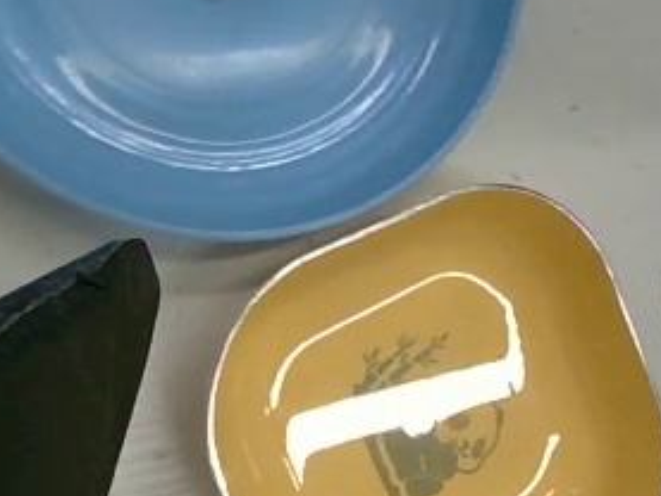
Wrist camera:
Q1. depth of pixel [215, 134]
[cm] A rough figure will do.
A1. 29 centimetres

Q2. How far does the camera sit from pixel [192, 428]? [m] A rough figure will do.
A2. 0.30 metres

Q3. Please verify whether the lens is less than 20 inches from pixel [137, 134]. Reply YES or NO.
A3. YES

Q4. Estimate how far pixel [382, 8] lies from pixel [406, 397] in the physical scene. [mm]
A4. 132 millimetres

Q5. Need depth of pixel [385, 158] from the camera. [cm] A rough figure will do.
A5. 30 centimetres

